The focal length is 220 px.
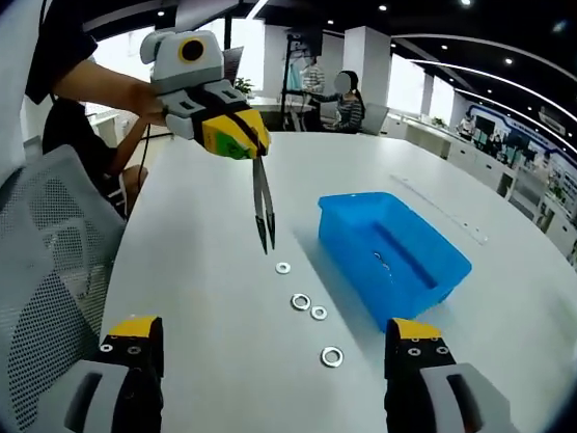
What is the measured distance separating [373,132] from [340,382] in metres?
2.550

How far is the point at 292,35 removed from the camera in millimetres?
1514

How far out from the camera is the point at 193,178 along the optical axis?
0.413 m

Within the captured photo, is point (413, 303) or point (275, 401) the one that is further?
point (413, 303)

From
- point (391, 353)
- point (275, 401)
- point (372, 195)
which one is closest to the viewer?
point (391, 353)

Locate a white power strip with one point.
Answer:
(441, 206)

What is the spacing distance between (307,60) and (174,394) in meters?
2.210

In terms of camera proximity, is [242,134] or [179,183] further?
[179,183]

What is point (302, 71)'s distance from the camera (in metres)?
1.713

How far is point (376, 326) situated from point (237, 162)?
1.450 ft

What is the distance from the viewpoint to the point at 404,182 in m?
0.491

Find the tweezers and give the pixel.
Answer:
[263, 206]

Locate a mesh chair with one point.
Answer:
(16, 281)

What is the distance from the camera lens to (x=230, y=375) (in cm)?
12.8

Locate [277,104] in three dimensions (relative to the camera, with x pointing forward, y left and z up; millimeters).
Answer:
(2106, 102, 1187)

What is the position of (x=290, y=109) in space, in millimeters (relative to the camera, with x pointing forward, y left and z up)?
(2140, -28, 1138)

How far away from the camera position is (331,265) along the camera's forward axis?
0.241 metres

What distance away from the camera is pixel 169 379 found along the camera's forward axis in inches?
4.47

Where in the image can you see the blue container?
[431,241]

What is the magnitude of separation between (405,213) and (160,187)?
0.422m

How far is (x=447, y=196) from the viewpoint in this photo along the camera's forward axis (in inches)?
18.14
